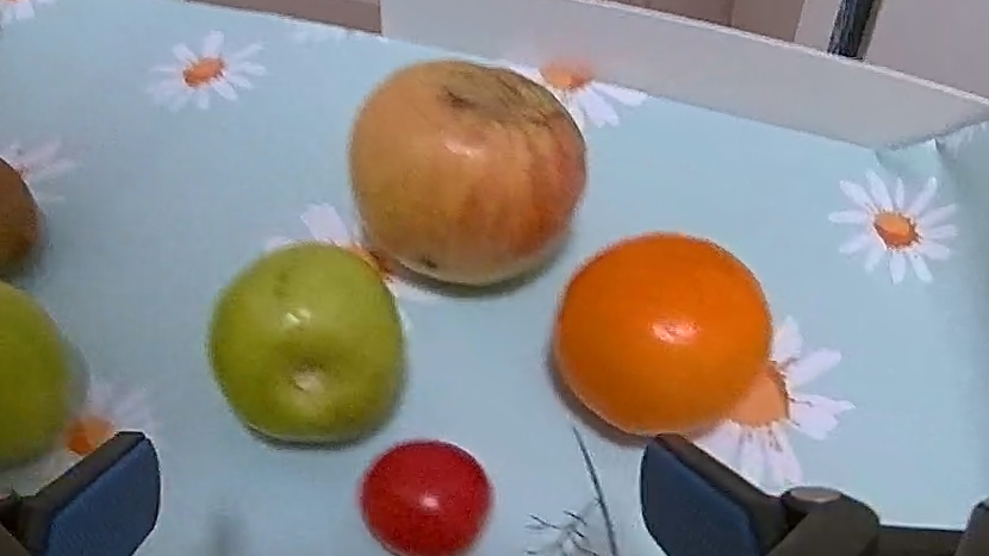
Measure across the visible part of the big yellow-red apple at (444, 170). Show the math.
Actual size ≈ 7.1 cm
Opposite edges: (348, 152), (582, 198)
Size in pixels = √((582 - 348)² + (198 - 152)²) = 238 px
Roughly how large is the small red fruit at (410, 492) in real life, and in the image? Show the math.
Actual size ≈ 3.3 cm
Opposite edges: (368, 468), (482, 533)
Size in pixels = √((482 - 368)² + (533 - 468)²) = 131 px
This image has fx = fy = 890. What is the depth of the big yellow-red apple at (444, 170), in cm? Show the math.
Distance from the camera = focal length · actual size / size in pixels = 890 · 7.1 / 238 = 26.6 cm
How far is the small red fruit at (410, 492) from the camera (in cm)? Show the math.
Distance from the camera = focal length · actual size / size in pixels = 890 · 3.3 / 131 = 22.4 cm
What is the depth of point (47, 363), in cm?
23.2
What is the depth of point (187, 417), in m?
0.256
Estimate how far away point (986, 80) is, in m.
0.351
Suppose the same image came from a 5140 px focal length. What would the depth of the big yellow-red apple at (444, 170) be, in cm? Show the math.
Distance from the camera = focal length · actual size / size in pixels = 5140 · 7.1 / 238 = 153.3 cm
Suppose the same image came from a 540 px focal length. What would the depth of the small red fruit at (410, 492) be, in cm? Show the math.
Distance from the camera = focal length · actual size / size in pixels = 540 · 3.3 / 131 = 13.6 cm
